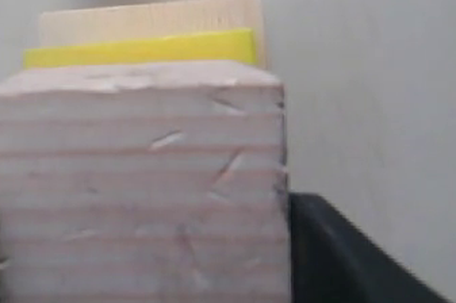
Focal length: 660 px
(1) fingers -> the large cube at (137, 176): lateral, vertical, depth?
Solution: 2 millimeters left; 14 millimeters up; 2 millimeters back
